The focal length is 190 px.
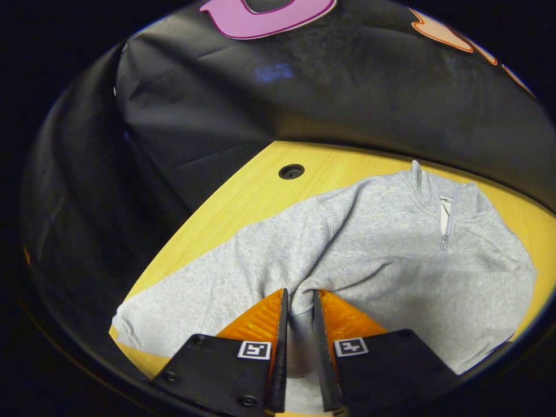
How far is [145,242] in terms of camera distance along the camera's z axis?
2.001ft

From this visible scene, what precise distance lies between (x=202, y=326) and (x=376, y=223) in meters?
0.29

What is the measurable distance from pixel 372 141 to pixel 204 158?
1.471 feet

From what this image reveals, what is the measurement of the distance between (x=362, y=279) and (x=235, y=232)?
21.9cm

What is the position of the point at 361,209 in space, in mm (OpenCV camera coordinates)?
(129, 2, 269)

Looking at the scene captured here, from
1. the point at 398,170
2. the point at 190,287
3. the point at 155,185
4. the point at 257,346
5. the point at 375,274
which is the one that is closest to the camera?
the point at 257,346

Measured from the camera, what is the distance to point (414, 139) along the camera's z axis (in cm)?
26.9

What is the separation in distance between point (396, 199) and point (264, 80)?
0.37 metres

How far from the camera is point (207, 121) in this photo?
41.2cm

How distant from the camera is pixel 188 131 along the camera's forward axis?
1.416 feet

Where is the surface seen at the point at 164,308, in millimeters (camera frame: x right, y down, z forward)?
(-182, 170, 207)

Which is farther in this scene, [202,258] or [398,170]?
[398,170]

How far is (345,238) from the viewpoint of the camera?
0.24m

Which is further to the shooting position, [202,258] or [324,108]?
[324,108]

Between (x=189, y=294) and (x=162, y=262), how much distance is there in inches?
4.75

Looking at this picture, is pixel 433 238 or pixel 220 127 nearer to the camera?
pixel 433 238

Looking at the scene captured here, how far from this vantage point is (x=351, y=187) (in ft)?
0.90

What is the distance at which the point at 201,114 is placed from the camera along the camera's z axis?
394mm

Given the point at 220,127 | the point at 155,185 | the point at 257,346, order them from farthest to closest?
the point at 155,185, the point at 220,127, the point at 257,346

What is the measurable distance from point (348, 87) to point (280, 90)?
0.14 m

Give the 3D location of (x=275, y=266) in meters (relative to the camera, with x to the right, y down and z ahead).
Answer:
(-0.004, 0.080, 0.216)

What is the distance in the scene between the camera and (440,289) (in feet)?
0.44

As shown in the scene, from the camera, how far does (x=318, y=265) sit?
0.21 metres
